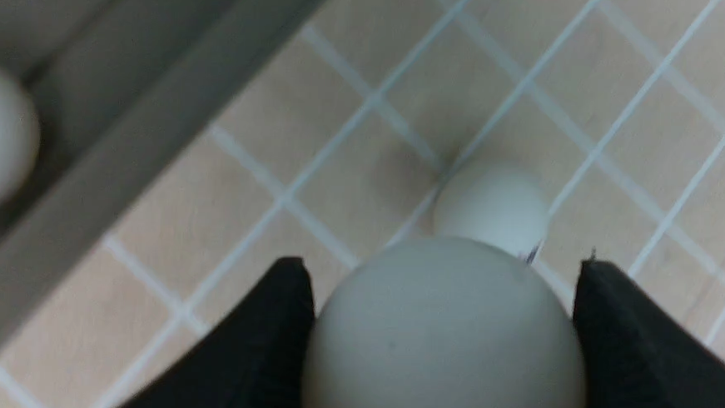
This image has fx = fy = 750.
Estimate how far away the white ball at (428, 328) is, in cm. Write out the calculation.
Actual span ≈ 3.5 cm
Edges: (314, 328), (573, 328)
Span in pixels = 573 − 314 = 259 px
Depth = focal length × actual span / span in pixels = 750 × 3.5 / 259 = 10.1 cm
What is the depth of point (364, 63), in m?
0.282
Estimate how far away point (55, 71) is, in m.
0.253
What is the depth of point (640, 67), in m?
0.311
